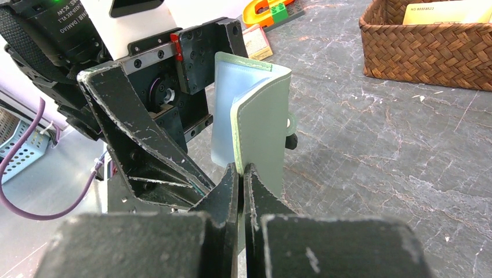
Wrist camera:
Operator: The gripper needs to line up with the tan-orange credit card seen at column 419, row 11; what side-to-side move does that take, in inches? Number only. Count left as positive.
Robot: -8.8
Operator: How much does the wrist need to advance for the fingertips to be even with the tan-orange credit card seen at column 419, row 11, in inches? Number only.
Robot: 9.6
